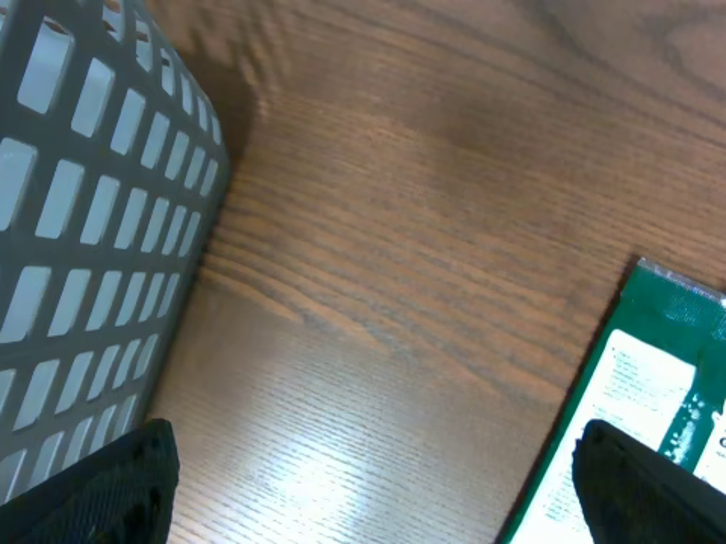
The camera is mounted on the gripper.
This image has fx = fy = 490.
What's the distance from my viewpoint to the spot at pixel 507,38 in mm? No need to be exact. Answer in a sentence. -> Along the camera's viewing axis, the spot at pixel 507,38 is 314 mm out.
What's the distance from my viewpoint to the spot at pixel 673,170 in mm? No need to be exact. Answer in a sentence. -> Along the camera's viewing axis, the spot at pixel 673,170 is 298 mm out.
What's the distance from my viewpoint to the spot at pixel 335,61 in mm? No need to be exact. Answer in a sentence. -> Along the camera's viewing axis, the spot at pixel 335,61 is 327 mm out.
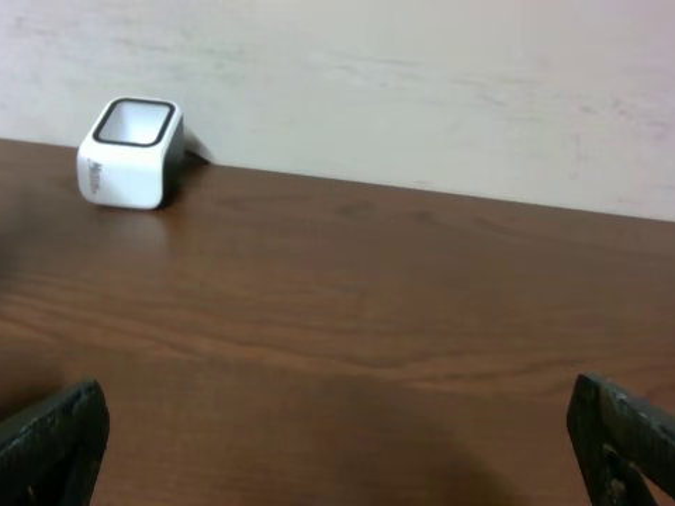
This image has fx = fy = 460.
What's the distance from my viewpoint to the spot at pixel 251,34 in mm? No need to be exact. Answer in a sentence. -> Along the camera's viewing axis, the spot at pixel 251,34 is 514 mm out.
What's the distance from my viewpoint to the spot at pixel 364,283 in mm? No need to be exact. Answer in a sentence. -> Along the camera's viewing axis, the spot at pixel 364,283 is 415 mm out.
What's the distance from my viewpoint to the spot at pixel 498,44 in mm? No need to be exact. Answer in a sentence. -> Along the camera's viewing axis, the spot at pixel 498,44 is 508 mm out.
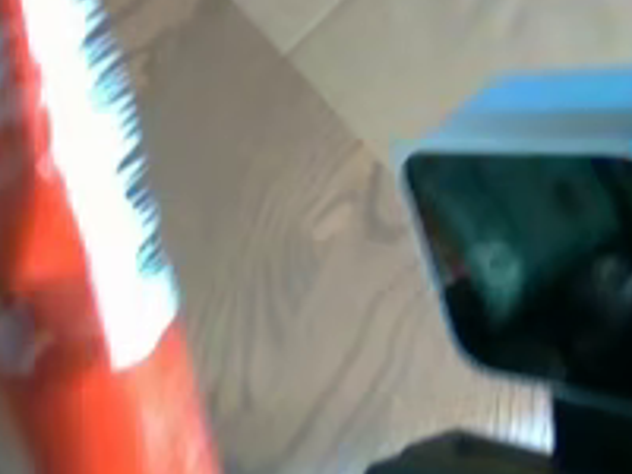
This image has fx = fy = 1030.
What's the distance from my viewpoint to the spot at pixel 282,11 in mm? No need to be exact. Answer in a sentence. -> Along the camera's viewing axis, the spot at pixel 282,11 is 908 mm out.
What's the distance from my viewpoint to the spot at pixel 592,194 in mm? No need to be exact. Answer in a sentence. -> Along the camera's viewing axis, the spot at pixel 592,194 is 141 mm out.
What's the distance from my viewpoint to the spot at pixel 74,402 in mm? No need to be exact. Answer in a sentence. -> Along the camera's viewing axis, the spot at pixel 74,402 is 70 mm out.
